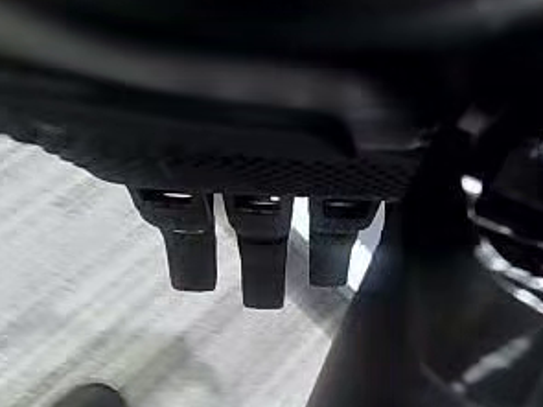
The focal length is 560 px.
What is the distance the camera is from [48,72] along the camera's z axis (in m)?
0.06

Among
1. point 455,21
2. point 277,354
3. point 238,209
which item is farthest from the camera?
point 277,354

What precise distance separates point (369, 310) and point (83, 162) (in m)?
0.04

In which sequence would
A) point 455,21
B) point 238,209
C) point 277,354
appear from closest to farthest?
1. point 455,21
2. point 238,209
3. point 277,354

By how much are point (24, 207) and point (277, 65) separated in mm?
621

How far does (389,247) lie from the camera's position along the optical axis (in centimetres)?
7.3

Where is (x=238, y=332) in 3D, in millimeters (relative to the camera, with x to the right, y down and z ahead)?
(-38, 148, 629)

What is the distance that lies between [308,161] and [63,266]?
0.58 m

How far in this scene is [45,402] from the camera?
1.814ft

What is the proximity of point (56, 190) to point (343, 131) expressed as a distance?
0.62m

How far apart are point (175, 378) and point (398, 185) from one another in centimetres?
56.1

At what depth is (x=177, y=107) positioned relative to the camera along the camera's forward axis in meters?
0.06

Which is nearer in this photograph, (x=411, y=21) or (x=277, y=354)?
(x=411, y=21)

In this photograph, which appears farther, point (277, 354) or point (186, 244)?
point (277, 354)

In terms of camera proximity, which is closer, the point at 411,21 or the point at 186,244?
the point at 411,21

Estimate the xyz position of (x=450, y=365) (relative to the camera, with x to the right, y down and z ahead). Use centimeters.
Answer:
(2.1, 1.9, 6.2)

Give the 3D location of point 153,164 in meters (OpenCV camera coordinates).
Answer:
(-0.016, -0.005, 0.081)

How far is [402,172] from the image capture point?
7.6 cm

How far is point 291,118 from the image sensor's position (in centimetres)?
6.4

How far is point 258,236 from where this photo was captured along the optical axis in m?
0.15

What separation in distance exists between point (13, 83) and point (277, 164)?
1.23 inches

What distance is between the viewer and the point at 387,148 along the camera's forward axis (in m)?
0.07

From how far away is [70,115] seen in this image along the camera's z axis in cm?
6.7
